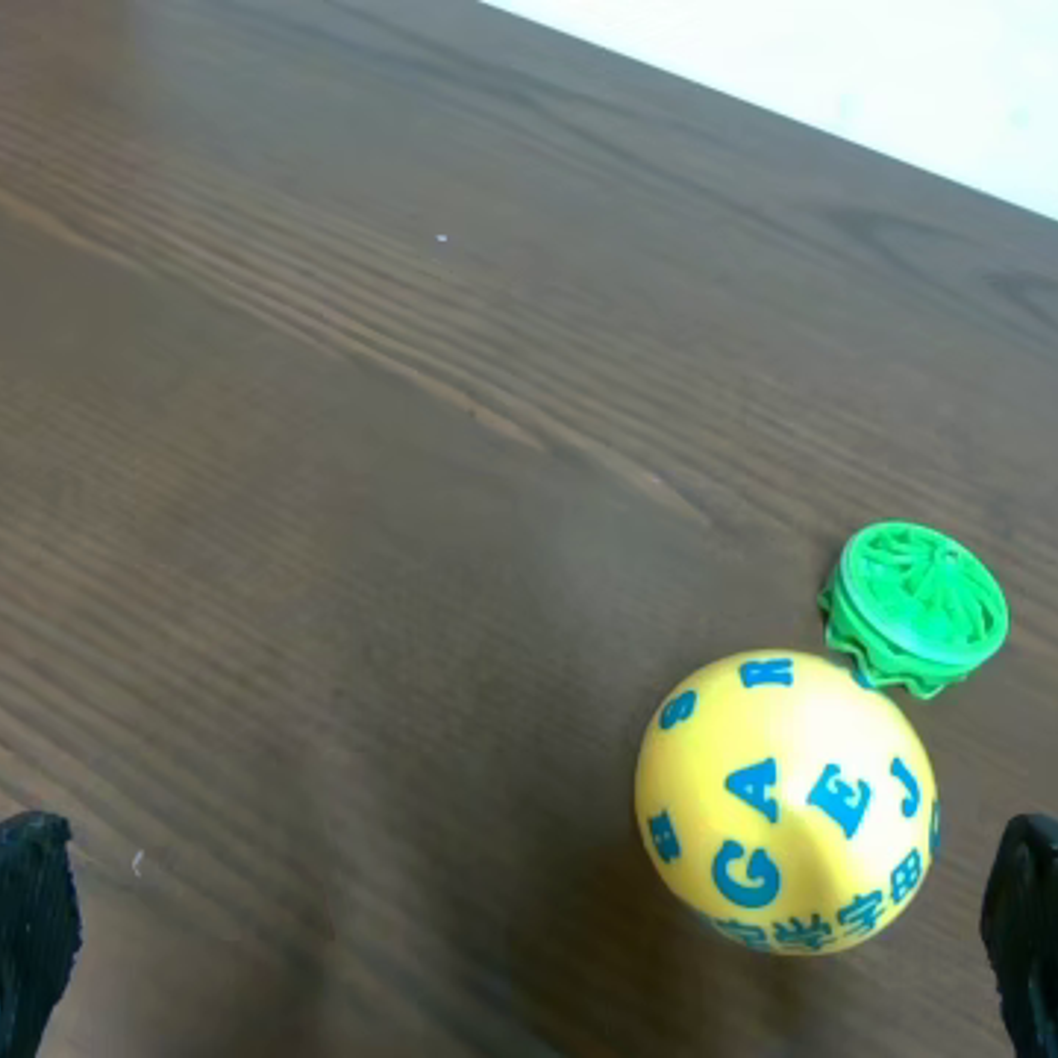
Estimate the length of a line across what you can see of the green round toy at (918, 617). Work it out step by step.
True span ≈ 4.9 cm
Edge pixels: (850, 543), (969, 673)
Span in the image = √((969 - 850)² + (673 - 543)²) = 176 px
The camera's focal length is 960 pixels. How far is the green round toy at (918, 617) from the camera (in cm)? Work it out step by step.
Distance from the camera = focal length · true span / span in the image = 960 · 4.9 / 176 = 26.7 cm
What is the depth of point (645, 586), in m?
0.293
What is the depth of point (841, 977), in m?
0.224
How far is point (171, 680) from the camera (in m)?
0.241
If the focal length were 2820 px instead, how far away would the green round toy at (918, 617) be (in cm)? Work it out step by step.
Distance from the camera = focal length · true span / span in the image = 2820 · 4.9 / 176 = 78.5 cm
